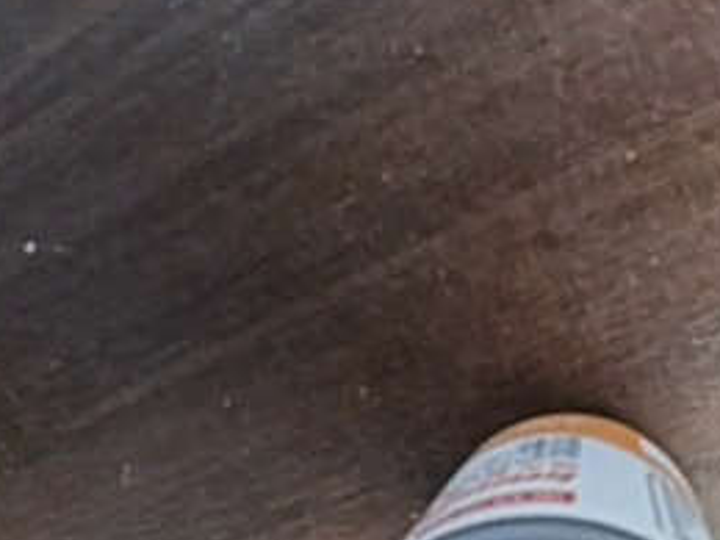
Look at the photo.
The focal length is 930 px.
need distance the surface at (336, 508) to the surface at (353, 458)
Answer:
0.5 in
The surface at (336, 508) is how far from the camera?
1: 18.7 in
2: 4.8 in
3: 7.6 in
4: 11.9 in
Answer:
3
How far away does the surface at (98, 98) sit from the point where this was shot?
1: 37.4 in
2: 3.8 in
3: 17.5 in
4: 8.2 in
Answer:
4
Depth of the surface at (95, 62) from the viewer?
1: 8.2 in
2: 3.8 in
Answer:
1
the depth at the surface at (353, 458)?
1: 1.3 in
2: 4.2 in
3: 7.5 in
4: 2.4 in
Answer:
3
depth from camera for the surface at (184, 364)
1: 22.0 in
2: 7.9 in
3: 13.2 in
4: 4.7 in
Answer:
2
